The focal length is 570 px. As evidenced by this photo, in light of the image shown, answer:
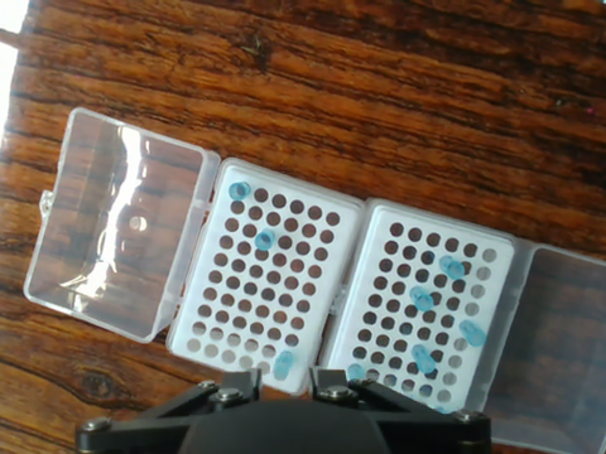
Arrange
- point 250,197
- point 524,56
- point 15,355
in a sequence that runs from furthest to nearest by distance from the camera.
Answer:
point 15,355
point 524,56
point 250,197

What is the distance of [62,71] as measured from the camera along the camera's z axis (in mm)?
365

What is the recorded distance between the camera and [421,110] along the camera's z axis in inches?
14.36

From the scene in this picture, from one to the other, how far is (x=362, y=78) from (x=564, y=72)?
0.13m

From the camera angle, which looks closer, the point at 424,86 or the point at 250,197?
the point at 250,197

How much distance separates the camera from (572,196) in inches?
14.52

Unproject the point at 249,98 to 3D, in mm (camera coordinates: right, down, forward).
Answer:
(-35, -83, 366)

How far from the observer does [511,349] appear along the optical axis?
380 millimetres

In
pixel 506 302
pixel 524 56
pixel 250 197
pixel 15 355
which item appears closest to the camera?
pixel 250 197

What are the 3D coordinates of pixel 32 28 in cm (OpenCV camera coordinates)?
(-17.3, -12.7, 36.2)

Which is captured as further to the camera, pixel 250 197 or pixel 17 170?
pixel 17 170

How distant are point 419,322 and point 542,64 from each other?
0.18 m

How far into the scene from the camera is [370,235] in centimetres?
32.2

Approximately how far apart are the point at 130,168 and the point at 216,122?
0.06 meters

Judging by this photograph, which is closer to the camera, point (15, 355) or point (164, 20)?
point (164, 20)

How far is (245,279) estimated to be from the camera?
1.055ft

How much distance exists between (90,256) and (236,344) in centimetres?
12.4

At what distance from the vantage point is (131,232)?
0.37 m

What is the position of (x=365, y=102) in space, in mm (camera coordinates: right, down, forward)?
(40, -80, 365)

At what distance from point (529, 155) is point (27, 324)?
351mm

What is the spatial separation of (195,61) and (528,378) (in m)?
0.30

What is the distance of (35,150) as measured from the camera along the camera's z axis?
37.2 centimetres

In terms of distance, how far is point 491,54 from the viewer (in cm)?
35.9
